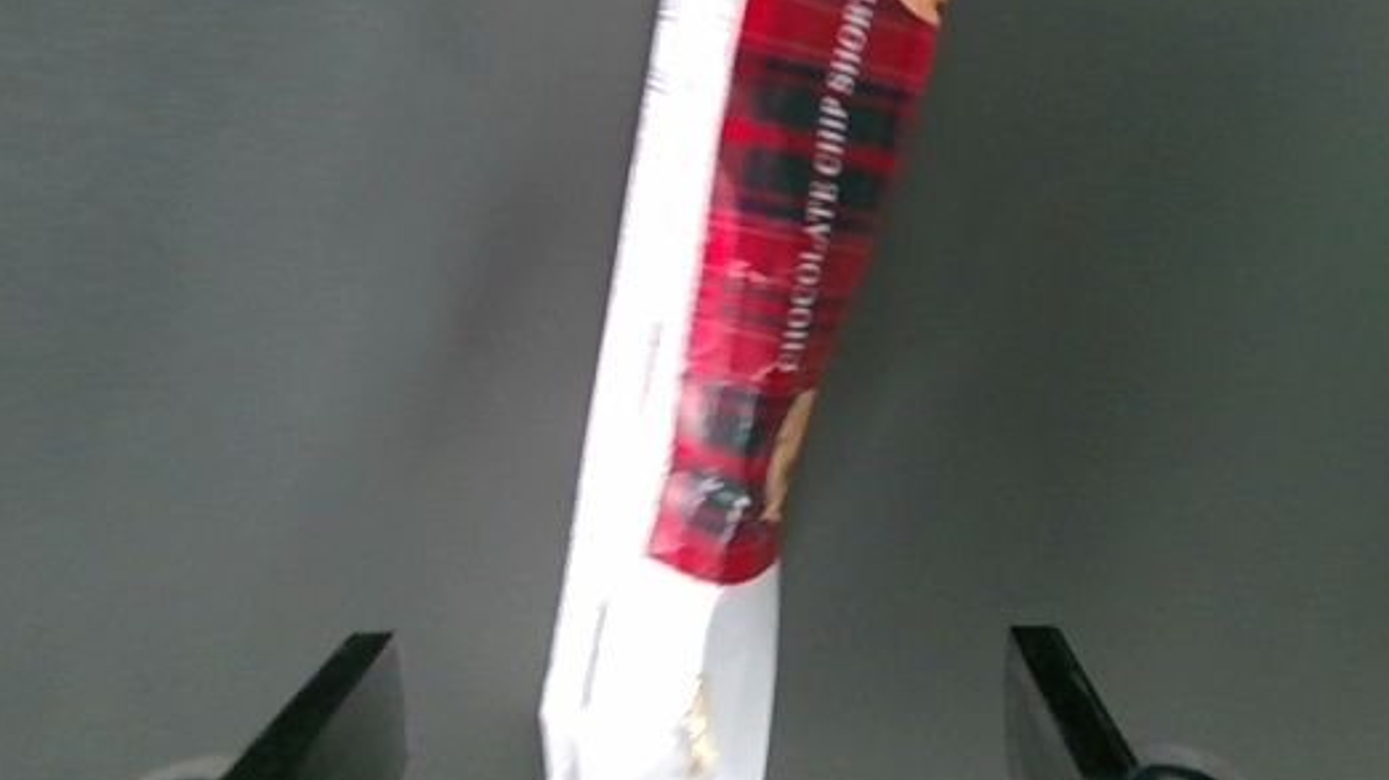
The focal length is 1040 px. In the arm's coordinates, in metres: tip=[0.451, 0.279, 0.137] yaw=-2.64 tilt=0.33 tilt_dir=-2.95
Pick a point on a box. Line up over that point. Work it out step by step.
Box: at (767, 291)
Spot straight below the gripper: (569, 355)
Gap right in the picture ≈ 0.030 m
Gap up in the picture ≈ 0.040 m
Picture right, in the arm's axes = (cos(yaw), sin(yaw)) = (cos(-2.64), sin(-2.64)) = (-0.877, -0.481)
Picture up, in the arm's axes = (-sin(yaw), cos(yaw)) = (0.481, -0.877)
Move = gap right · picture right + gap up · picture up = 0.030 · (-0.877, -0.481) + 0.040 · (0.481, -0.877) = (-0.007, -0.050) m
Goal = tip + move = (0.451, 0.279) + (-0.007, -0.050) = (0.444, 0.229) m
Distance to move = √((-0.007)² + (-0.050)²) = 0.050 m
Lined up before moving (within 0.02 m)? 0.050 ≥ 0.02, so no
